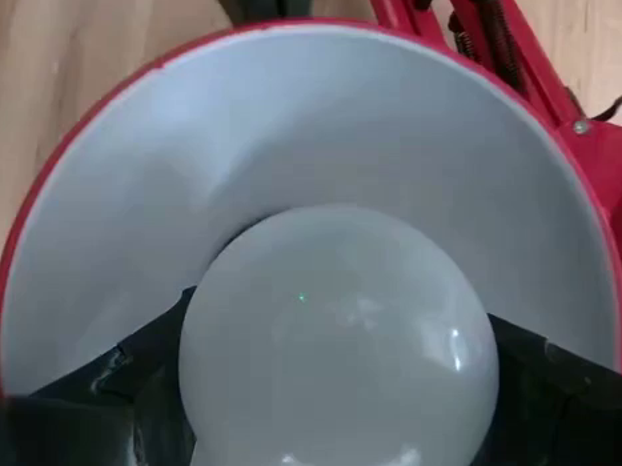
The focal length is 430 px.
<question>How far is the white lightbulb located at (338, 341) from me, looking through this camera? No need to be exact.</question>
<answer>67mm</answer>
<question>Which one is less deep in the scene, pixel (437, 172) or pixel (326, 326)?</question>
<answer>Pixel (326, 326)</answer>
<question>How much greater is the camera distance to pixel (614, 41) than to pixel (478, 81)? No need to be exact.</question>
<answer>165mm</answer>
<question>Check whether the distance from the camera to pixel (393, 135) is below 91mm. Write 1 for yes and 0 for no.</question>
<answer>0</answer>
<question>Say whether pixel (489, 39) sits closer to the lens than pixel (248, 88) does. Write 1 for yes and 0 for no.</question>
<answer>0</answer>
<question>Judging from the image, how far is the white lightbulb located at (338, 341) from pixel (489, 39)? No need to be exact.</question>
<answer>163mm</answer>
